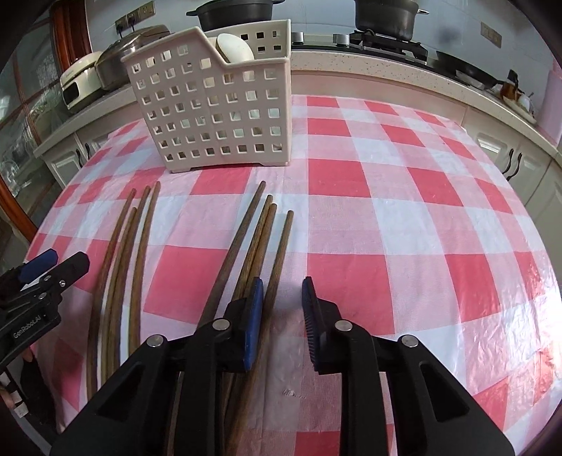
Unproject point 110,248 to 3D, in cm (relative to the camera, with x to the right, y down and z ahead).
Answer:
(-16.3, 1.6, 15.9)

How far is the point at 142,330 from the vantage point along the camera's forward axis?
0.376 ft

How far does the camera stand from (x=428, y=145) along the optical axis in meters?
0.243

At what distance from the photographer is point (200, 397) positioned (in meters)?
0.042

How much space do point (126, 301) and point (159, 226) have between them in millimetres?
73

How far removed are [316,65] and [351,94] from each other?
0.307ft

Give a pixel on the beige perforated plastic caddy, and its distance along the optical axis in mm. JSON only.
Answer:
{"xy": [214, 101], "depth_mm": 155}

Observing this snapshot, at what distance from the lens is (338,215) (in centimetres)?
16.7

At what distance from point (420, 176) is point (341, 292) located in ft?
0.540

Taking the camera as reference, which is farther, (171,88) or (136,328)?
(171,88)

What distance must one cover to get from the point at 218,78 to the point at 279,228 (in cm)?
13.3

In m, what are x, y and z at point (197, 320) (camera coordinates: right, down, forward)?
(-0.053, 0.056, 0.121)

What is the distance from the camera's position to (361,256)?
5.64 inches

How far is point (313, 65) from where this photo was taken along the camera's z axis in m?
0.304

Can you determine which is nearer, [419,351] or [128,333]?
[419,351]

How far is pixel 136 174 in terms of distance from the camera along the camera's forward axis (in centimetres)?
23.2

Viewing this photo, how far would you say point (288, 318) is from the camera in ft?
0.396

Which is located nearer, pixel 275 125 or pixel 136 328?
pixel 136 328
